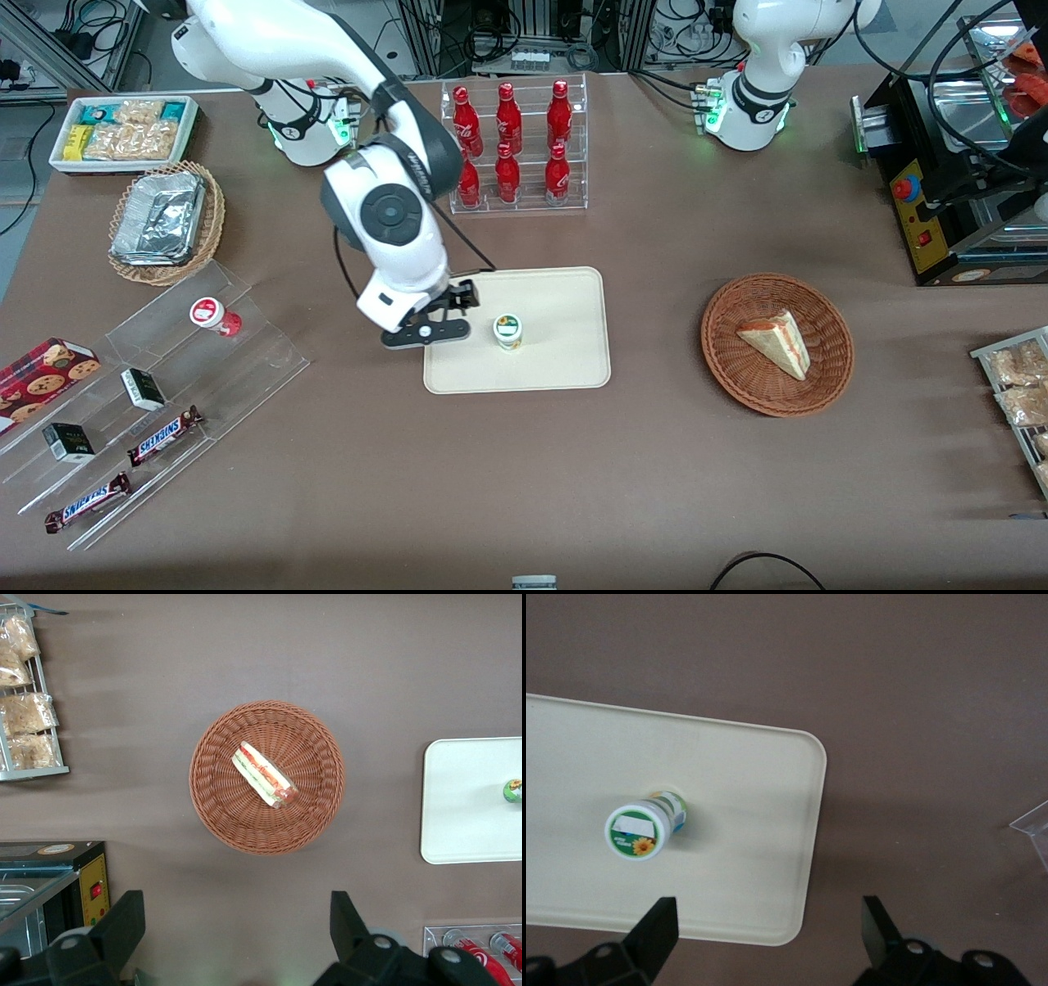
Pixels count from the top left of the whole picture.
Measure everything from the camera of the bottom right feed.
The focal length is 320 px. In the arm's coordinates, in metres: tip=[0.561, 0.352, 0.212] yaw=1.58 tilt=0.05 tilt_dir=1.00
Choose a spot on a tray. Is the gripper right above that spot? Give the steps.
Tray: pixel (746, 797)
Where the gripper would land: (775, 806)
Error right in the picture ≈ -0.033 m
Error up in the picture ≈ 0.011 m
Picture right, in the arm's axes = (cos(yaw), sin(yaw)) = (cos(1.58), sin(1.58)) = (-0.009, 1.000)
Picture up, in the arm's axes = (-sin(yaw), cos(yaw)) = (-1.000, -0.009)
Move = error right · picture right + error up · picture up = -0.033 · (-0.009, 1.000) + 0.011 · (-1.000, -0.009) = (-0.011, -0.033) m
New position = tip + move = (0.561, 0.352) + (-0.011, -0.033) = (0.550, 0.319) m
Length of the move = √((-0.011)² + (-0.033)²) = 0.035 m
Lined up (within 0.02 m)? 0.035 ≥ 0.02, so no
